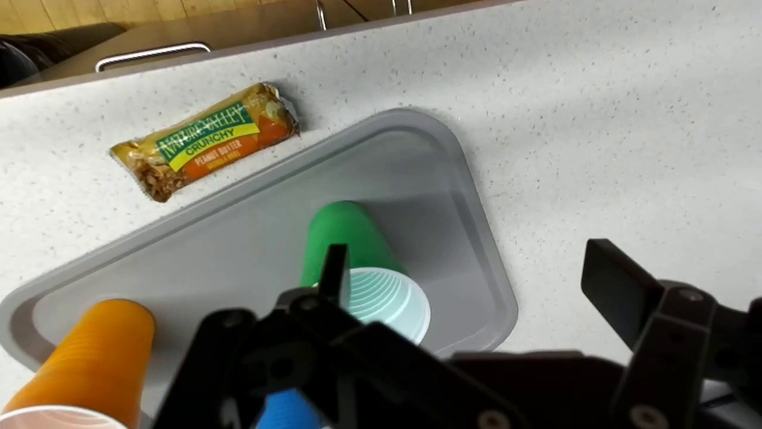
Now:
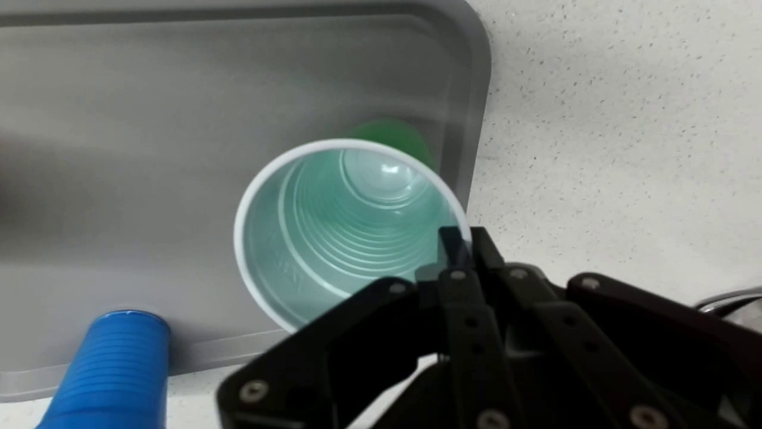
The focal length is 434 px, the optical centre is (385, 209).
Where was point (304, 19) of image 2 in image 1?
[318, 166]
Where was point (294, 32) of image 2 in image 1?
[315, 176]
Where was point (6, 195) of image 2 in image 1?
[187, 334]
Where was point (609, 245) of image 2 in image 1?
[657, 220]
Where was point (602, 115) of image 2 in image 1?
[581, 128]
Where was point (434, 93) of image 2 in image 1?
[429, 171]
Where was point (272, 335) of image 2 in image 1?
hidden
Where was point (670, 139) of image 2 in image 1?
[662, 118]
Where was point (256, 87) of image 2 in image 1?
[305, 218]
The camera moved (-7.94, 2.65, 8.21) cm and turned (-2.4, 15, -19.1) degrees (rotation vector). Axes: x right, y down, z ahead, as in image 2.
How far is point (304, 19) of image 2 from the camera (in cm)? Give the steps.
In image 1: (318, 166)
Lens distortion: small
With the camera's turn undone = (318, 166) rotated by (2.4, -15, 19.1) degrees = (218, 103)
Disparity in x = 218 - 304 = -86 px
Pixels from centre = 218 - 385 = -167 px
Depth = (focal length × move right - pixels from centre × move ahead) / disparity = (434 × (-7.94) - (-167) × 8.21) / (-86) = (-3445.96 - (-1371.07)) / (-86) = -2074.89 / (-86) = 24.1 cm
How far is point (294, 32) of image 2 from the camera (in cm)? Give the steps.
In image 1: (315, 176)
Lens distortion: small
With the camera's turn undone = (315, 176) rotated by (2.4, -15, 19.1) degrees = (212, 112)
Disparity in x = 212 - 294 = -82 px
Pixels from centre = 212 - 385 = -173 px
Depth = (focal length × move right - pixels from centre × move ahead) / disparity = (434 × (-7.94) - (-173) × 8.21) / (-82) = (-3445.96 - (-1420.33)) / (-82) = -2025.63 / (-82) = 24.7 cm
